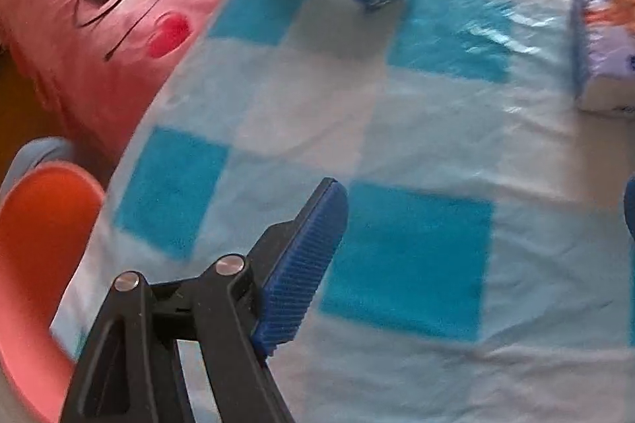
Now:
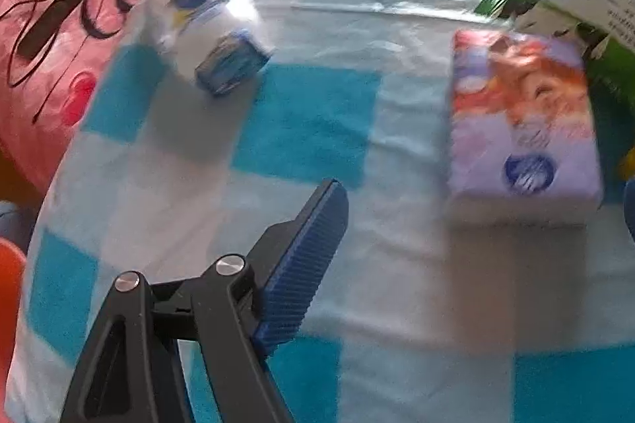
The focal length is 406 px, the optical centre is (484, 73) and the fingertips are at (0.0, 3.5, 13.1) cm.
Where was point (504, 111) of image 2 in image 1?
[623, 25]
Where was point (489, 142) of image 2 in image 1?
[615, 44]
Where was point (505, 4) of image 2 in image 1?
out of view
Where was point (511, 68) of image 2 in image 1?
out of view
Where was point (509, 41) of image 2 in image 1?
out of view
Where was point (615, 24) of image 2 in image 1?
out of view
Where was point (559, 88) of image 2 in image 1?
out of view
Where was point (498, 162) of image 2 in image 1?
[623, 56]
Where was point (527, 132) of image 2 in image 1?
out of view
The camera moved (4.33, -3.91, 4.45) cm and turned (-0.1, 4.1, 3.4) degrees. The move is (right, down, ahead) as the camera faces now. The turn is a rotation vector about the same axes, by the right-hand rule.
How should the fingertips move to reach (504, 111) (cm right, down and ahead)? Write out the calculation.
Same point in image 1: (623, 25)
Lens distortion: small
With the camera's turn undone = (623, 25) rotated by (0.1, -4.1, -3.4) degrees = (588, 18)
Shift in y = 18 - 111 = -93 px
Pixels from centre = 18 - 73 = -55 px
Depth = (focal length * move down - pixels from centre * move ahead) / shift = (406 * (-3.91) - (-55) * 4.45) / (-93) = (-1587.46 - (-244.75)) / (-93) = -1342.71 / (-93) = 14.4 cm
Right of the camera = (x - centre x) * depth / focal length = (504 - 484) * 14.4 / 406 = 0.7 cm
Down from the camera = (y - centre y) * depth / focal length = (111 - 73) * 14.4 / 406 = 1.3 cm
Offset = (right, down, depth) - fingertips = (0.7, 1.3, 14.4) - (0.0, 3.5, 13.1) = (0.7, -2.2, 1.3) cm
Between the fingers? no
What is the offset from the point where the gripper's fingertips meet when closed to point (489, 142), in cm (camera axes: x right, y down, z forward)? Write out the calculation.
Same point in image 1: (615, 44)
Lens distortion: small
With the camera's turn undone = (615, 44) rotated by (0.1, -4.1, -3.4) degrees = (582, 37)
Shift in y = 37 - 142 = -105 px
Pixels from centre = 37 - 73 = -36 px
Depth = (focal length * move down - pixels from centre * move ahead) / shift = (406 * (-3.91) - (-36) * 4.45) / (-105) = (-1587.46 - (-160.2)) / (-105) = -1427.26 / (-105) = 13.6 cm
Right of the camera = (x - centre x) * depth / focal length = (489 - 484) * 13.6 / 406 = 0.2 cm
Down from the camera = (y - centre y) * depth / focal length = (142 - 73) * 13.6 / 406 = 2.3 cm
Offset = (right, down, depth) - fingertips = (0.2, 2.3, 13.6) - (0.0, 3.5, 13.1) = (0.2, -1.2, 0.5) cm
Between the fingers? maybe
